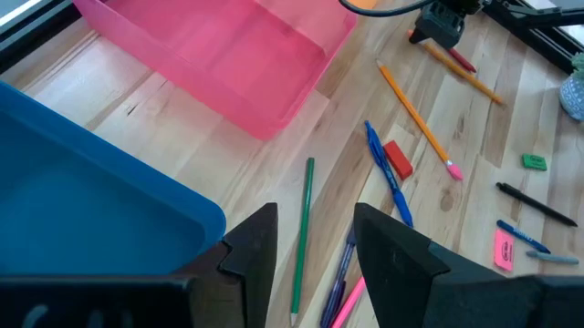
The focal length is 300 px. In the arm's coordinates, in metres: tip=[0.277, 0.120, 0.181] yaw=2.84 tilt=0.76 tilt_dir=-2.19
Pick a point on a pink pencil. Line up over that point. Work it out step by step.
Pink pencil: pixel (358, 291)
Going straight down, the gripper lands at: (246, 256)
Gap right in the image ≈ 0.116 m
Gap up in the image ≈ -0.032 m
Image right, in the arm's axes = (cos(yaw), sin(yaw)) = (cos(2.84), sin(2.84)) = (-0.955, 0.297)
Image up, in the arm's axes = (-sin(yaw), cos(yaw)) = (-0.297, -0.955)
Move = gap right × image right + gap up × image up = 0.116 × (-0.955, 0.297) + (-0.032) × (-0.297, -0.955) = (-0.101, 0.065) m
Target = tip + move = (0.277, 0.120) + (-0.101, 0.065) = (0.176, 0.185) m
Distance to move = √((-0.101)² + 0.065²) = 0.120 m
Lined up already (within 0.02 m)? 0.120 ≥ 0.02, so no
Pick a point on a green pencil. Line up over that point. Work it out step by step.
Green pencil: pixel (311, 159)
Going straight down, the gripper lands at: (246, 256)
Gap right in the image ≈ 0.067 m
Gap up in the image ≈ 0.108 m
Image right, in the arm's axes = (cos(yaw), sin(yaw)) = (cos(2.84), sin(2.84)) = (-0.955, 0.297)
Image up, in the arm's axes = (-sin(yaw), cos(yaw)) = (-0.297, -0.955)
Move = gap right × image right + gap up × image up = 0.067 × (-0.955, 0.297) + 0.108 × (-0.297, -0.955) = (-0.096, -0.083) m
Target = tip + move = (0.277, 0.120) + (-0.096, -0.083) = (0.181, 0.037) m
Distance to move = √((-0.096)² + (-0.083)²) = 0.127 m
Lined up already (within 0.02 m)? 0.127 ≥ 0.02, so no
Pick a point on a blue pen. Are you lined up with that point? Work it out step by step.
Blue pen: pixel (502, 223)
Going straight down, the gripper lands at: (246, 256)
Gap right in the image ≈ 0.340 m
Gap up in the image ≈ 0.048 m
Image right, in the arm's axes = (cos(yaw), sin(yaw)) = (cos(2.84), sin(2.84)) = (-0.955, 0.297)
Image up, in the arm's axes = (-sin(yaw), cos(yaw)) = (-0.297, -0.955)
Move = gap right × image right + gap up × image up = 0.340 × (-0.955, 0.297) + 0.048 × (-0.297, -0.955) = (-0.339, 0.055) m
Target = tip + move = (0.277, 0.120) + (-0.339, 0.055) = (-0.062, 0.175) m
Distance to move = √((-0.339)² + 0.055²) = 0.343 m
Lined up (within 0.02 m)? 0.343 ≥ 0.02, so no
